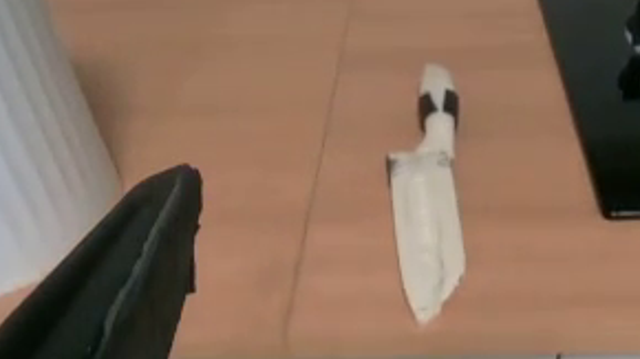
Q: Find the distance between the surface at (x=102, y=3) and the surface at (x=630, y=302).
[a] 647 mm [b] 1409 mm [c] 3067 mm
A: a
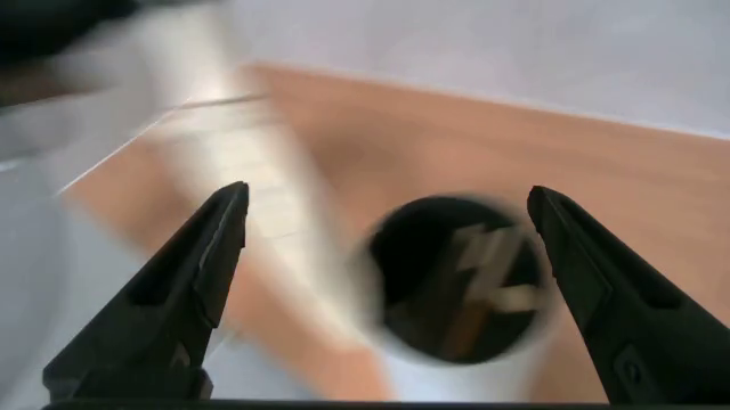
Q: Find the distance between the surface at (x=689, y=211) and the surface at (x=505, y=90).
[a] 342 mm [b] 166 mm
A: a
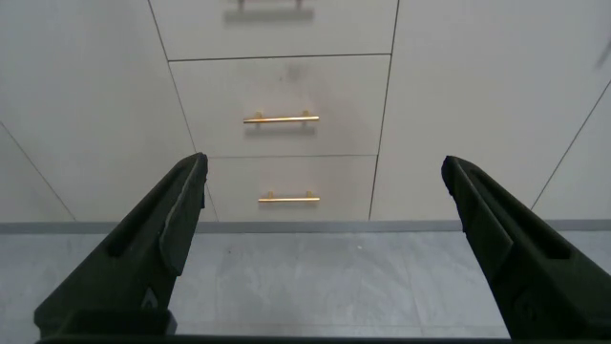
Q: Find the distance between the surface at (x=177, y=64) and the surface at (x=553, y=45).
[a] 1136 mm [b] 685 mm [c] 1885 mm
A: b
